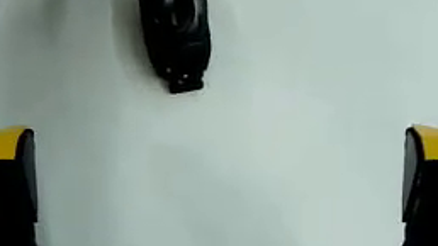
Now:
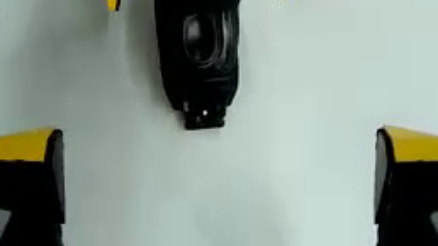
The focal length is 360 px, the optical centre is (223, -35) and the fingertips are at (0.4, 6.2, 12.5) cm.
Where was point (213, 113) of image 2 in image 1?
[193, 76]
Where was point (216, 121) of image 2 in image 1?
[195, 83]
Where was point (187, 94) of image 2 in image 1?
[169, 61]
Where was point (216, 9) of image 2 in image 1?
out of view
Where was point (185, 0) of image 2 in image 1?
out of view
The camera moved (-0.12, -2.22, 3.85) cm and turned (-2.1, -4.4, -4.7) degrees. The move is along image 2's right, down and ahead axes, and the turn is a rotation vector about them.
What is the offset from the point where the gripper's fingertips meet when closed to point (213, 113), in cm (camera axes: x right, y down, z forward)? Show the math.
Same point in image 1: (193, 76)
Lens distortion: too large to triangulate
Depth ≈ 19.5 cm
Right of the camera ≈ -0.5 cm
Down from the camera ≈ 8.5 cm
Offset = (right, down, depth) - fingertips = (-0.5, 8.5, 19.5) - (0.4, 6.2, 12.5) = (-0.9, 2.3, 7.0) cm
Between the fingers? no
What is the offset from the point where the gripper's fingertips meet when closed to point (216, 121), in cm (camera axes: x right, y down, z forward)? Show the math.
Same point in image 1: (195, 83)
Lens distortion: too large to triangulate
Depth ≈ 19.6 cm
Right of the camera ≈ -0.4 cm
Down from the camera ≈ 9.1 cm
Offset = (right, down, depth) - fingertips = (-0.4, 9.1, 19.6) - (0.4, 6.2, 12.5) = (-0.8, 2.9, 7.1) cm
Between the fingers? no
